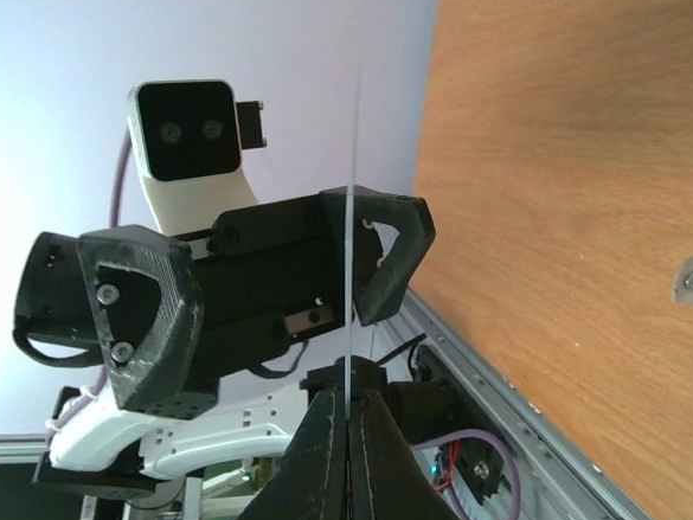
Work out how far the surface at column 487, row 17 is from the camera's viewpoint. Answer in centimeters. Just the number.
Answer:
46.9
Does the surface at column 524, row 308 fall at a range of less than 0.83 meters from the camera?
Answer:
yes
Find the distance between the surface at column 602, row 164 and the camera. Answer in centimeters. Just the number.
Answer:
30.6
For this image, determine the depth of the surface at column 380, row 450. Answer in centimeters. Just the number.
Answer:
6.8
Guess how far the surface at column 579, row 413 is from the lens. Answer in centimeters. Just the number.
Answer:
31.8
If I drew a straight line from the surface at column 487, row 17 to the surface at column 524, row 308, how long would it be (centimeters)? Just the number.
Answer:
30.1
